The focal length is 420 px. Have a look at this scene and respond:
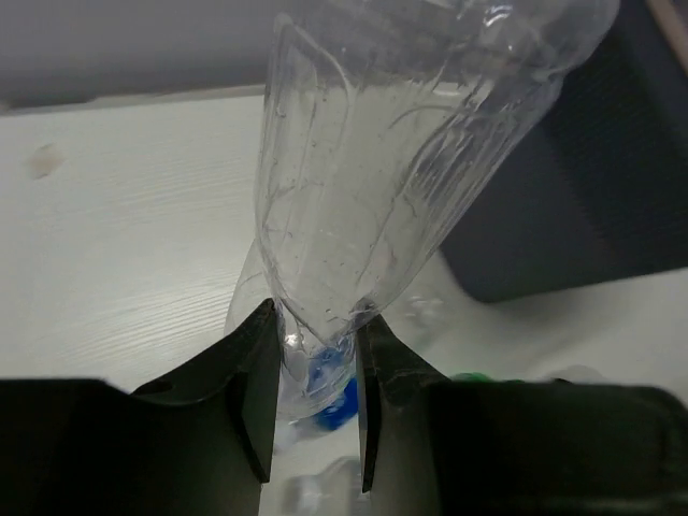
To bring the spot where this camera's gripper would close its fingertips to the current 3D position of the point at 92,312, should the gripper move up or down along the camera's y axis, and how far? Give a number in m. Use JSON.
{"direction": "down", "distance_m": 0.027}

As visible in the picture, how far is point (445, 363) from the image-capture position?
0.468 m

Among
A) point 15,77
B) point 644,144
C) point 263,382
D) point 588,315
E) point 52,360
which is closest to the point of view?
point 263,382

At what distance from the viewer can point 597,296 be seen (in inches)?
22.52

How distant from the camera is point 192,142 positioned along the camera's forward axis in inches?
17.40

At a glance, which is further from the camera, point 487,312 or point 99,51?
point 487,312

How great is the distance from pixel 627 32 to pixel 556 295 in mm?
368

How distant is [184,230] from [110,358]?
0.134 meters

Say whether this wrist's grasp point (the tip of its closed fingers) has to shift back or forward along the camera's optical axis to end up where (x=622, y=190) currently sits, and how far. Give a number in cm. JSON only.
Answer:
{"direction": "forward", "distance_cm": 13.5}

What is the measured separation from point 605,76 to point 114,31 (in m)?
0.398

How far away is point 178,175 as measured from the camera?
1.402ft

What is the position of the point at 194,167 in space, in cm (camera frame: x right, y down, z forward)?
(-14.7, -9.8, 43.5)

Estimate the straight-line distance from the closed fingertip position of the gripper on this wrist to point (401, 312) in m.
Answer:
0.330

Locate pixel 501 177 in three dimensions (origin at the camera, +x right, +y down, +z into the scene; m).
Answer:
(0.149, -0.076, 0.378)

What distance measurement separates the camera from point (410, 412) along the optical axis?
42mm

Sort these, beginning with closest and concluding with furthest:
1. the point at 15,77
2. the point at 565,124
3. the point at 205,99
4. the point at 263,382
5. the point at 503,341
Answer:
the point at 263,382 → the point at 565,124 → the point at 15,77 → the point at 205,99 → the point at 503,341

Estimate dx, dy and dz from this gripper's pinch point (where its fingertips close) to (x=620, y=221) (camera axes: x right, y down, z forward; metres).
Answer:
(0.208, -0.045, 0.147)

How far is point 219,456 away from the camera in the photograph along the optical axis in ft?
0.230

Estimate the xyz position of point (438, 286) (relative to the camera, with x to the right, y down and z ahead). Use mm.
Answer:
(119, 28, 492)

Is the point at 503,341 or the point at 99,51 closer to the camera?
the point at 99,51

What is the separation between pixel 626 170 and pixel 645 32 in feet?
0.265

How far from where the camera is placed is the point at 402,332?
18.18 inches

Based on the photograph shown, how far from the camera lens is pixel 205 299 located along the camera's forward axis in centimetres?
40.3

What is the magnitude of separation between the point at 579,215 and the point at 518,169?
6.5 cm

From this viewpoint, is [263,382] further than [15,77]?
No

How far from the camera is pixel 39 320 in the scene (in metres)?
0.354

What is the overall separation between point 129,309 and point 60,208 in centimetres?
11.3
